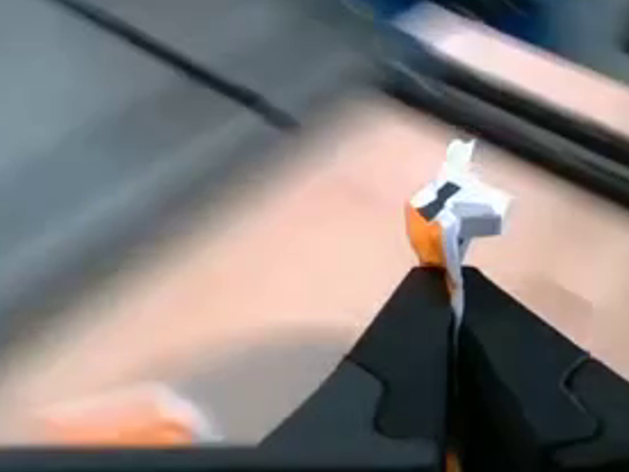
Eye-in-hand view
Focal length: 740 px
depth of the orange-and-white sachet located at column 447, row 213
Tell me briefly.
Estimated at 0.107 m.
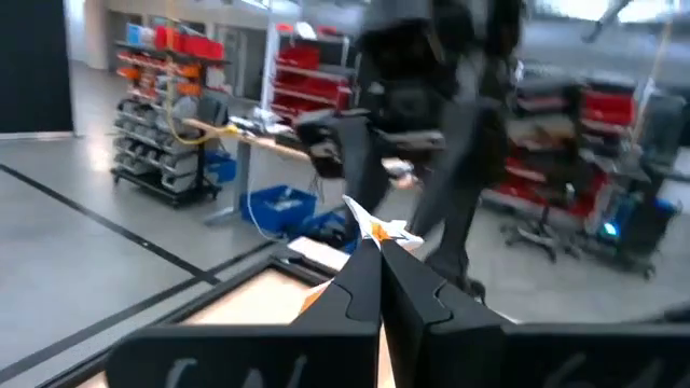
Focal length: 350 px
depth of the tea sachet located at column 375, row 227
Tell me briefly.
Estimated at 0.116 m.
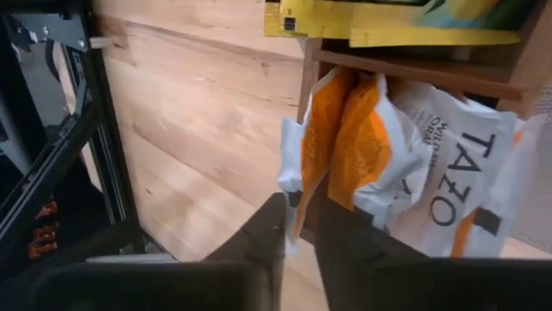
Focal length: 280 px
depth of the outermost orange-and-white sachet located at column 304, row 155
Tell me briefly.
Estimated at 0.092 m.
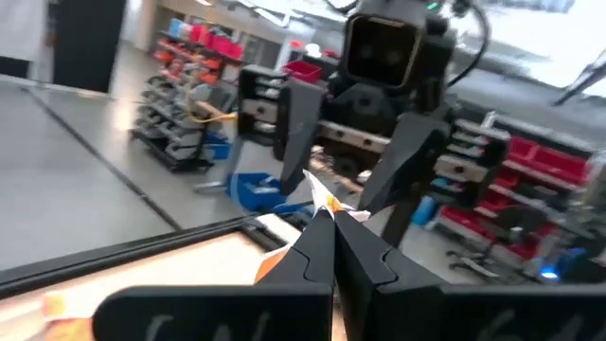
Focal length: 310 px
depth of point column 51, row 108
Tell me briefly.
Estimated at 3.495 m.
